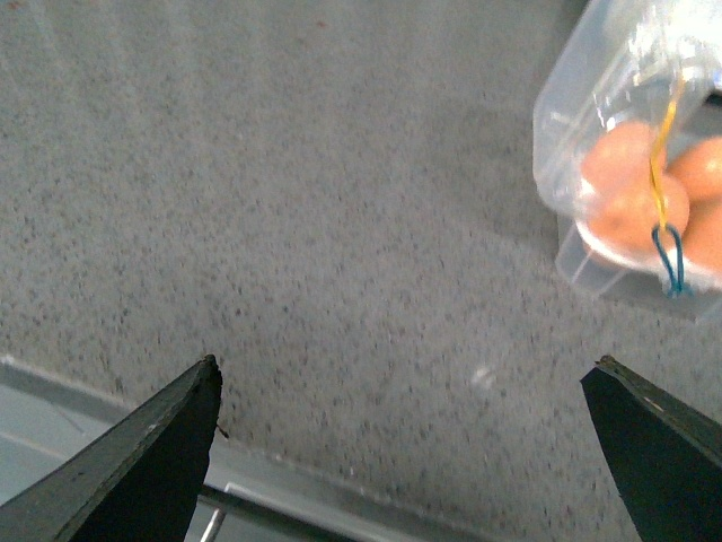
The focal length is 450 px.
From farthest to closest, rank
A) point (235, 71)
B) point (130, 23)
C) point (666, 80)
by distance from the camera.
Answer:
point (130, 23) > point (235, 71) > point (666, 80)

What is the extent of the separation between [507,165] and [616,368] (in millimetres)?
232

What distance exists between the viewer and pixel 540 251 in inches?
9.84

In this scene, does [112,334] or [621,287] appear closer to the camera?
[112,334]

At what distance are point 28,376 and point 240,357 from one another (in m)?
0.084

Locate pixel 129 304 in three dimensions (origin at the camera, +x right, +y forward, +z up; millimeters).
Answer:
(-106, 206, -12)

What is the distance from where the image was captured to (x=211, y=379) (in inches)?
3.75

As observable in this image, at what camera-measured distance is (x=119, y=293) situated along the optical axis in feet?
0.688

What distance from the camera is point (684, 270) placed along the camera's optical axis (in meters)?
0.206

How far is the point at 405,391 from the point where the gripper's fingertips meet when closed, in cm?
9.2

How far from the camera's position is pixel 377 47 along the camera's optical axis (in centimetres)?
40.3

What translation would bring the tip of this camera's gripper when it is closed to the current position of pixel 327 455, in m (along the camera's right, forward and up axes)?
(-0.021, 0.069, -0.046)

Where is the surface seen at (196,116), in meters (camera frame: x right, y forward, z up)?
(-0.112, 0.308, 0.111)

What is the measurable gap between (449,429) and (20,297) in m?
0.199

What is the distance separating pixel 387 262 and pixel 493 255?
0.059 metres

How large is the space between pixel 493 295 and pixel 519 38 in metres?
0.342

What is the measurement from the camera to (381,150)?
0.299m

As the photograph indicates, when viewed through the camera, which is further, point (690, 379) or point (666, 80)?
point (690, 379)

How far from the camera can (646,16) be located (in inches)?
6.72

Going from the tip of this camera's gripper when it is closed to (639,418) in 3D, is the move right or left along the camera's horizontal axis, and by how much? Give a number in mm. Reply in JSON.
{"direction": "right", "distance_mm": 43}

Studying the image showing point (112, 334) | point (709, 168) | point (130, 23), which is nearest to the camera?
point (112, 334)

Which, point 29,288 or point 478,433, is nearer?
point 478,433

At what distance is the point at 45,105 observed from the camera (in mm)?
302

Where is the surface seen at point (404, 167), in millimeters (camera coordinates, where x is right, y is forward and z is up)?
(28, 289, 71)

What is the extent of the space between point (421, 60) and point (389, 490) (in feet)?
1.168

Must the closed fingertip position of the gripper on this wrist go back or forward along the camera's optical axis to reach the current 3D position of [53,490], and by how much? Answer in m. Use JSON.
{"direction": "back", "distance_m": 0.040}

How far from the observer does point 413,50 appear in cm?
40.6
